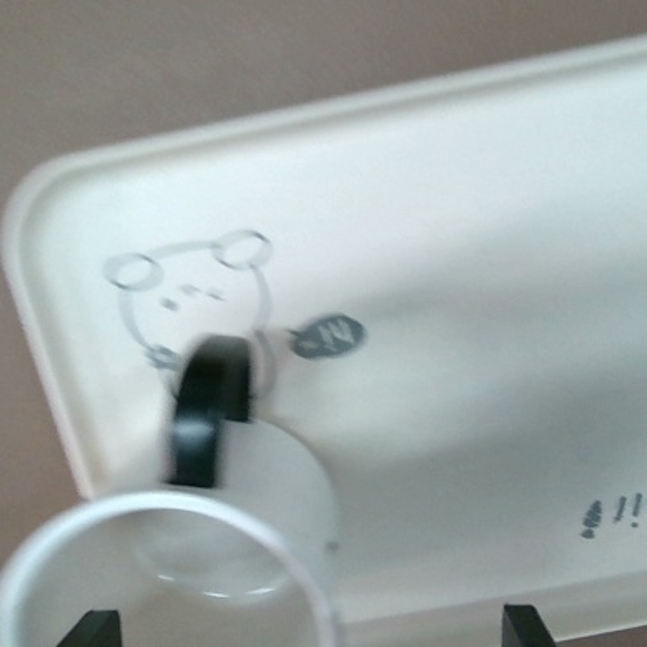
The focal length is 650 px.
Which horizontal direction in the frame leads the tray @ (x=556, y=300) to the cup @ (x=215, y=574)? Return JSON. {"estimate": "left"}
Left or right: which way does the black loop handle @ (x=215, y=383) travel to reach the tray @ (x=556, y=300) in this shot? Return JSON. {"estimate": "right"}
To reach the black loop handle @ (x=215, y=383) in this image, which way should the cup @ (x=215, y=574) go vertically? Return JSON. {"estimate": "up"}
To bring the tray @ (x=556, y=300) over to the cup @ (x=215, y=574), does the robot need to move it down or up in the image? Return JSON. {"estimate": "down"}
